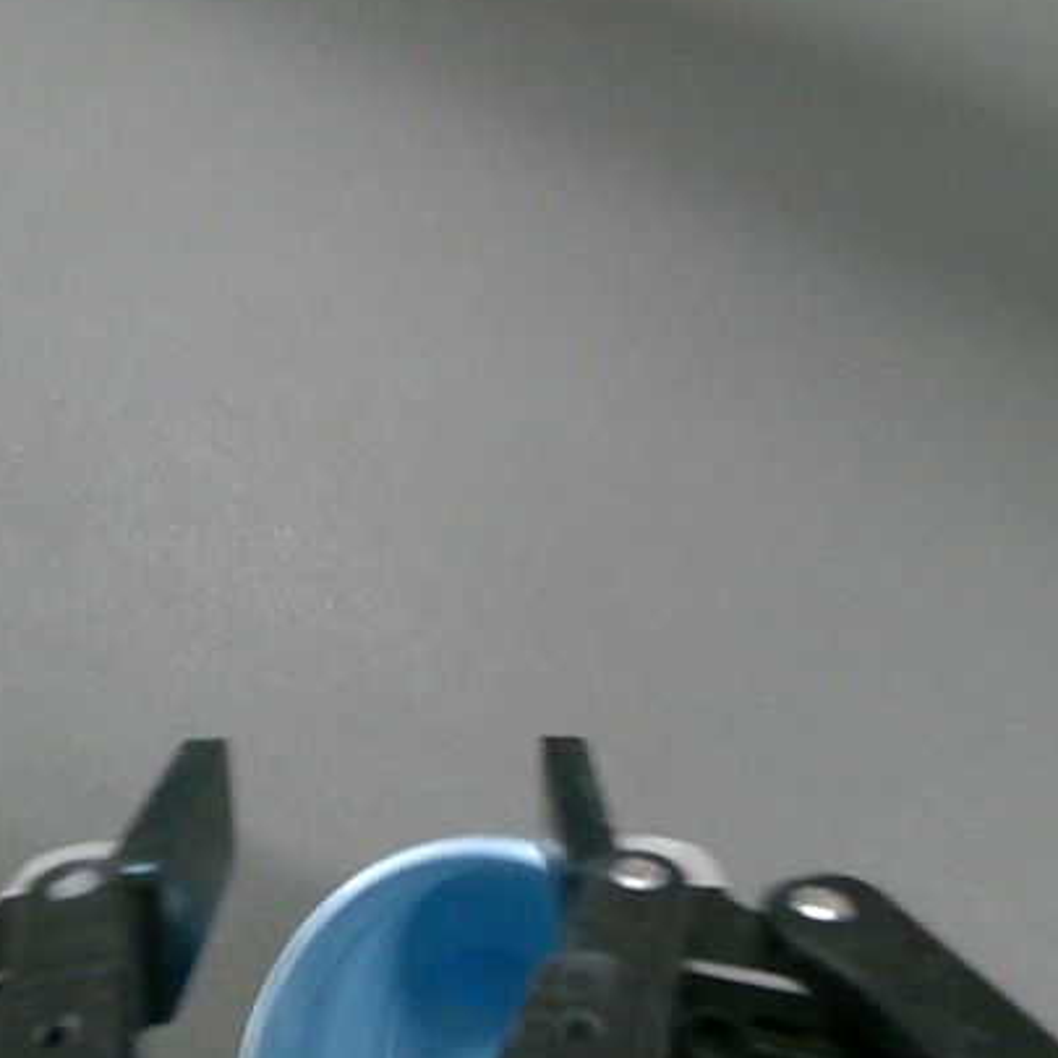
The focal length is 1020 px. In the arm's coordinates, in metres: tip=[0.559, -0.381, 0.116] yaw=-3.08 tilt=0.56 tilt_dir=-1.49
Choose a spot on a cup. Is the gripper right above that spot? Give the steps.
Cup: at (416, 965)
Going straight down, the gripper lands at: (391, 843)
Offset right in the image: about 0.003 m
Offset up in the image: about -0.018 m
Image right, in the arm's axes = (cos(yaw), sin(yaw)) = (cos(-3.08), sin(-3.08)) = (-0.998, -0.062)
Image up, in the arm's axes = (-sin(yaw), cos(yaw)) = (0.062, -0.998)
Move = offset right * image right + offset up * image up = 0.003 * (-0.998, -0.062) + (-0.018) * (0.062, -0.998) = (-0.004, 0.018) m
Target = tip + move = (0.559, -0.381) + (-0.004, 0.018) = (0.555, -0.363) m
Distance to move = sqrt((-0.004)^2 + 0.018^2) = 0.018 m
Lined up (within 0.02 m)? 0.018 < 0.02, so yes
